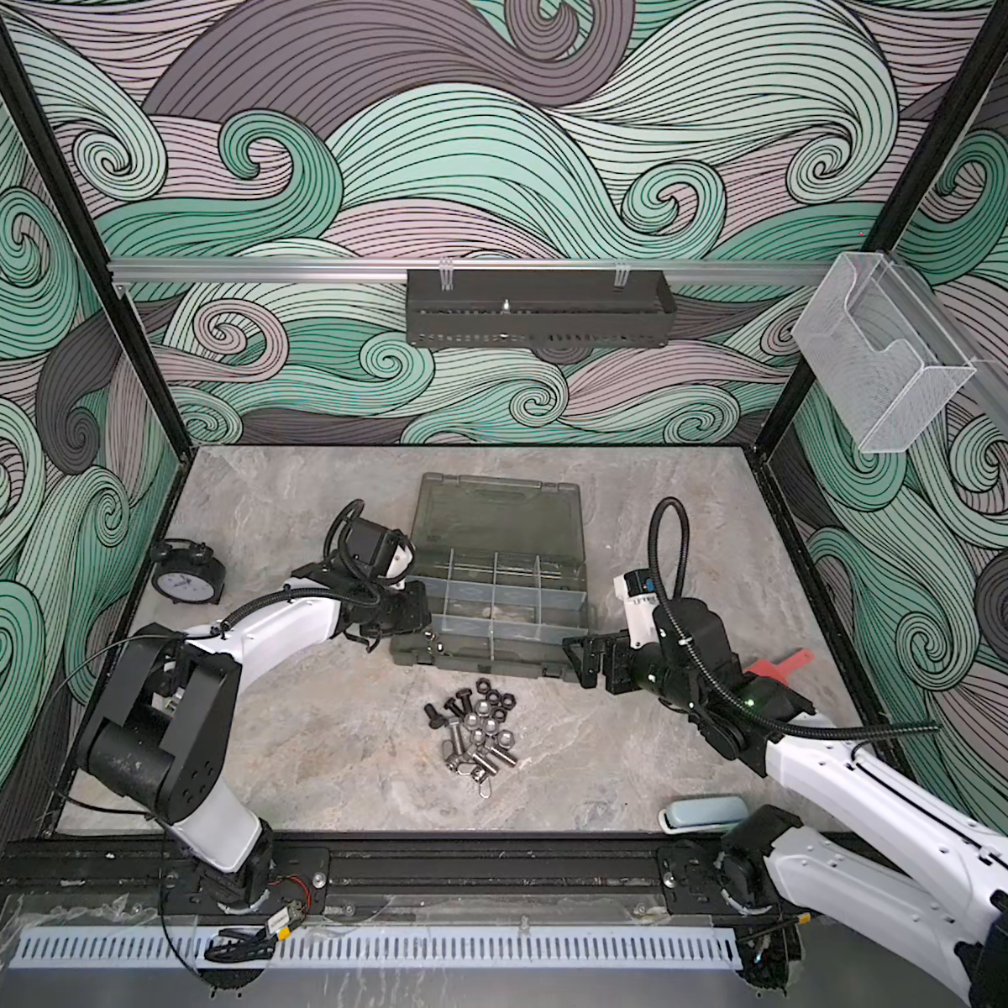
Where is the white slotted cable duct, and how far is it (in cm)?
(542, 947), 71.3 cm
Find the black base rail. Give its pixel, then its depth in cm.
(310, 879), 74.7 cm
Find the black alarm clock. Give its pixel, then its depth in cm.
(187, 572), 94.6 cm
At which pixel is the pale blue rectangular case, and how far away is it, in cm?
(687, 814), 76.3 cm
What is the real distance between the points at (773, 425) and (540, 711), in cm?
75.7
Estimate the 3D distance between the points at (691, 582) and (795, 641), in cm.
17.5
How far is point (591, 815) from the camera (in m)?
0.804
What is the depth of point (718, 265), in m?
0.979
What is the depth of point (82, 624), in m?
0.943
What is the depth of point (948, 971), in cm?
46.4
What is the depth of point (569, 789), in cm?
82.4
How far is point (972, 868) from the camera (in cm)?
43.0
